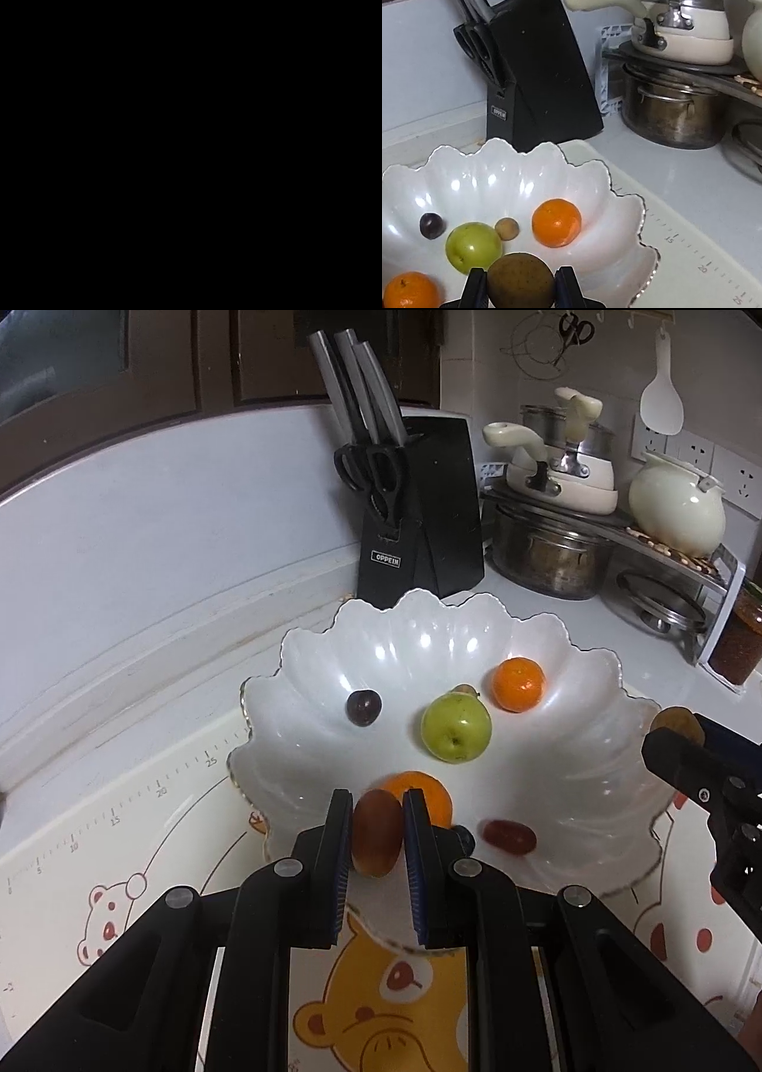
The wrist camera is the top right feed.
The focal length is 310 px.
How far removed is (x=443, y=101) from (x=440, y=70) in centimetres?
5.0

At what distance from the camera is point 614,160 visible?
0.448 m

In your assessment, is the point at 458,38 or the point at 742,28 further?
the point at 742,28

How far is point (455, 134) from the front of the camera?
0.466 metres

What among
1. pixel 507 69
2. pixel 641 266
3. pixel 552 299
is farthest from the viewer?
pixel 507 69

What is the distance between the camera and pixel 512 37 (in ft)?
1.137

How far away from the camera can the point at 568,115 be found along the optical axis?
449 millimetres

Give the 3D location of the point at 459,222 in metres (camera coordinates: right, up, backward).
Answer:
(-0.119, -0.072, -0.306)

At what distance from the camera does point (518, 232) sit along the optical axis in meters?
0.301

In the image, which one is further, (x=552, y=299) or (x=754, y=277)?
(x=754, y=277)

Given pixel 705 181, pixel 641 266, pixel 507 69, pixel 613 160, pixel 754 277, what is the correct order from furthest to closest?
pixel 613 160
pixel 705 181
pixel 507 69
pixel 754 277
pixel 641 266

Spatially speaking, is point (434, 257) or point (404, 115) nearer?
point (434, 257)

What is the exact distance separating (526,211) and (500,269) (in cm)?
21.3

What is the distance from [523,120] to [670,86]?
8.72 inches

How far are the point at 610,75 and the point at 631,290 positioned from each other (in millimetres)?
419

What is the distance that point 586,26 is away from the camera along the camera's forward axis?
18.86 inches

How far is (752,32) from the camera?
0.362m

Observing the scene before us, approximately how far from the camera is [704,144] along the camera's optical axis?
477mm

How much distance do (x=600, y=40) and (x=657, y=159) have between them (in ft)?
0.706

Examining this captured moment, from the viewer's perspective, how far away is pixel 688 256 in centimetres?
28.7

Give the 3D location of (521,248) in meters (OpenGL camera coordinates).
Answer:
(-0.048, -0.091, -0.285)

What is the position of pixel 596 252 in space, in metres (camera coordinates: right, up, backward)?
(0.023, -0.085, -0.263)

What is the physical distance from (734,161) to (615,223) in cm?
30.3
